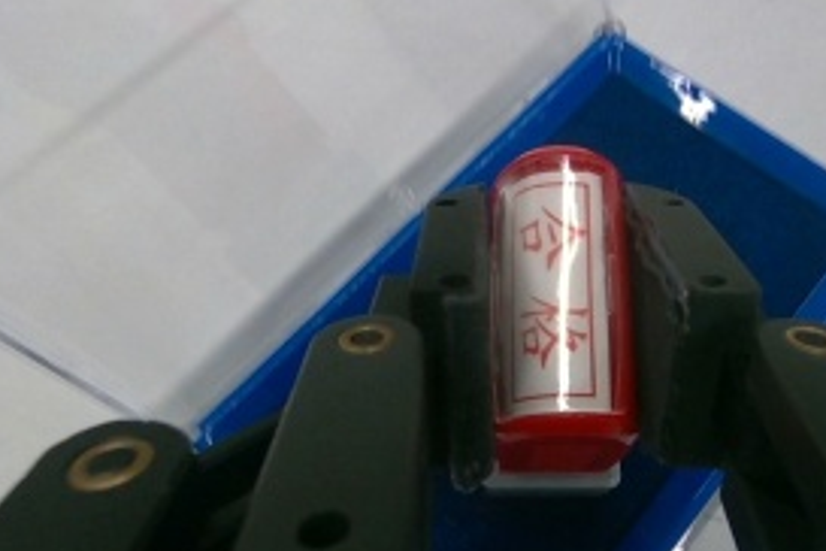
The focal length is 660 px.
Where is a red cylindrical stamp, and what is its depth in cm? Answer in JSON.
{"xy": [558, 246], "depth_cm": 10.2}
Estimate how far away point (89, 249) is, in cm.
16.1
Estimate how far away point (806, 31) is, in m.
0.18
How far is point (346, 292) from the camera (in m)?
0.14
